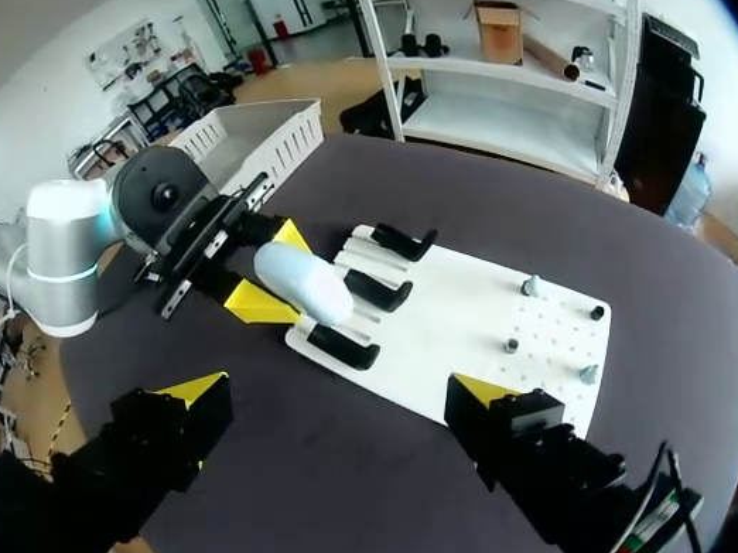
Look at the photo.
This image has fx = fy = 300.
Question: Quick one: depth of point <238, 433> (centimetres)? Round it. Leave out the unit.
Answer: 24

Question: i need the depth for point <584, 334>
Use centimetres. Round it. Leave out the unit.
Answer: 22

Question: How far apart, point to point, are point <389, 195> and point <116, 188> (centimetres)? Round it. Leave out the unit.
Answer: 31

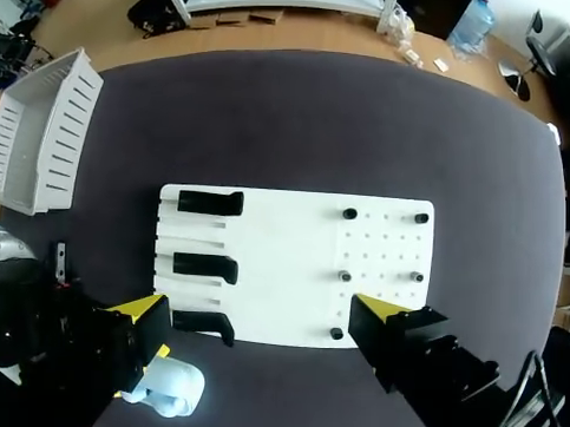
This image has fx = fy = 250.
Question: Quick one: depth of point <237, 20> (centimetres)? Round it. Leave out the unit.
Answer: 107

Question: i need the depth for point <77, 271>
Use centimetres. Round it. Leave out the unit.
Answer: 25

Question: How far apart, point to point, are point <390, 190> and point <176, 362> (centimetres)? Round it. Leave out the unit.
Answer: 24

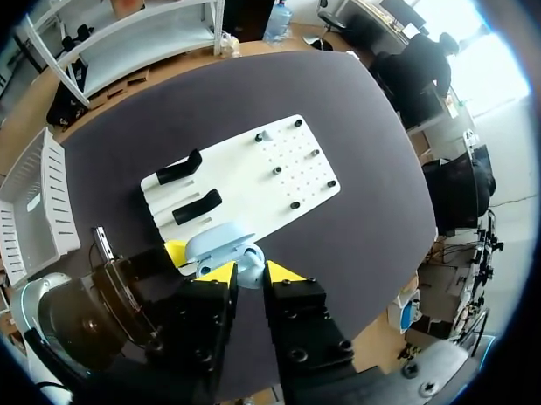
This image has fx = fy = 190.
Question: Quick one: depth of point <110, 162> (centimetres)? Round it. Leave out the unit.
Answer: 22

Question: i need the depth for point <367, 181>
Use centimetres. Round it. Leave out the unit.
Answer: 35

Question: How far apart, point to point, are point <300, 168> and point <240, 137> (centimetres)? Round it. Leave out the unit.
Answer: 11

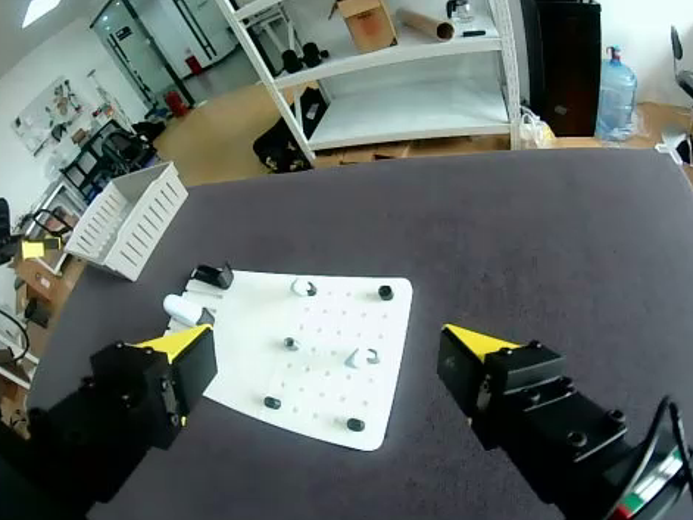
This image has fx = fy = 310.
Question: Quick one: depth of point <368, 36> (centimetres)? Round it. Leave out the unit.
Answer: 105

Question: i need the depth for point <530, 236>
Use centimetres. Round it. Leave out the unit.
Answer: 27

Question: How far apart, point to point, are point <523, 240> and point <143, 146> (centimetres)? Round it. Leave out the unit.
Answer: 297

